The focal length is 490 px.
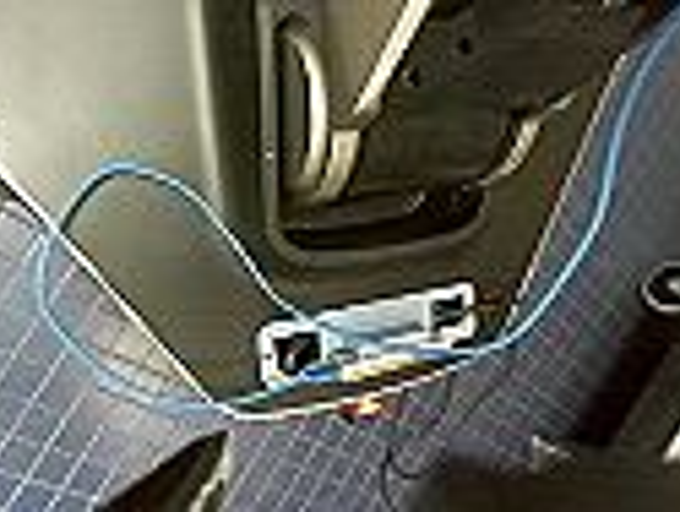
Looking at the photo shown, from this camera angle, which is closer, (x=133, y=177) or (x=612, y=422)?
(x=133, y=177)

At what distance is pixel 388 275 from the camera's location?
0.424m

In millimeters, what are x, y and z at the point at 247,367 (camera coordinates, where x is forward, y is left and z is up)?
(372, 72, -87)

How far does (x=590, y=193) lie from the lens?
104.8 centimetres

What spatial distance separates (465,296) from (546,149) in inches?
6.49

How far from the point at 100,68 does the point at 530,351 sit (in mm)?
1002

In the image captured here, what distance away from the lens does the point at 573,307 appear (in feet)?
3.649

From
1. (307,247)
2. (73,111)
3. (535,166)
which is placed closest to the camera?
(73,111)

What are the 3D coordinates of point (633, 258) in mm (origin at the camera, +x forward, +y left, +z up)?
(1174, -659, -7)

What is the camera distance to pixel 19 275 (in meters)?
0.561

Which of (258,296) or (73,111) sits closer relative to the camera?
(73,111)

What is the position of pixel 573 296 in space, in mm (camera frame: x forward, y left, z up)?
(1102, -498, -89)

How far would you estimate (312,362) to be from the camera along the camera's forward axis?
0.393 meters

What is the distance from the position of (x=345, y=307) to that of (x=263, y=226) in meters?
0.108

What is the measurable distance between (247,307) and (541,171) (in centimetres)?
31.7

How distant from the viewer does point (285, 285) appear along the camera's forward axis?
37.5 cm

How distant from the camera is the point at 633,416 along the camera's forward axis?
103.1cm

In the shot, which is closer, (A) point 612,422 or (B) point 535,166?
(B) point 535,166

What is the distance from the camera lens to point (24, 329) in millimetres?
577

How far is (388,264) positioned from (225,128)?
177 millimetres

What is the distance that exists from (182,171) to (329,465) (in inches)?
27.16

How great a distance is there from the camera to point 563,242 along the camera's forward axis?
1.042 m

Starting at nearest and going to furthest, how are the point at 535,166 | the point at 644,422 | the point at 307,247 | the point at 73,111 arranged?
the point at 73,111 → the point at 307,247 → the point at 535,166 → the point at 644,422
